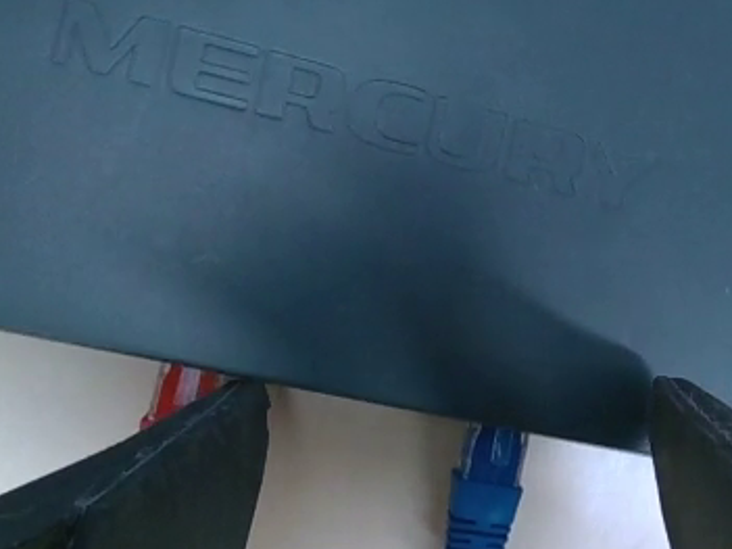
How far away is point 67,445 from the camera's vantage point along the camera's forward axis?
168 millimetres

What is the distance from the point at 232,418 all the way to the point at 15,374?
0.185 ft

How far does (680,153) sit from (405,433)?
0.079 m

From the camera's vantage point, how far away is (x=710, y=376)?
0.145 m

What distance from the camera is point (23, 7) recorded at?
0.138m

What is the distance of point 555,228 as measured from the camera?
14.3 centimetres

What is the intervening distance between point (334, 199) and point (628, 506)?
0.096m

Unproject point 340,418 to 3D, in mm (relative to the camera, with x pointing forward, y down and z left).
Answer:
(171, 30, 5)

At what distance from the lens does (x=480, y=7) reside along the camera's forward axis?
14.2 centimetres

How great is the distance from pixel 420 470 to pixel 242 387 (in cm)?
4.9

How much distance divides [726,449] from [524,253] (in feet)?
0.179

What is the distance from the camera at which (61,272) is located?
0.138 metres

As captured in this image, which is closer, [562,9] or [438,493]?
[562,9]

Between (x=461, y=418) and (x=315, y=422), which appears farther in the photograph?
(x=315, y=422)

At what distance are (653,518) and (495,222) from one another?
0.083m

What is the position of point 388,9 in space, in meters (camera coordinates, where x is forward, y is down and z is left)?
(0.141, -0.045, -0.004)

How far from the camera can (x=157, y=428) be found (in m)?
0.120

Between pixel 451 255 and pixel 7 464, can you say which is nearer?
pixel 451 255

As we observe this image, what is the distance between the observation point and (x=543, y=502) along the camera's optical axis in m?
0.173

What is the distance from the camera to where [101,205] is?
0.454 feet

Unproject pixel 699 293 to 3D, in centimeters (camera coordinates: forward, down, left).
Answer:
(14.5, 0.3, -6.2)
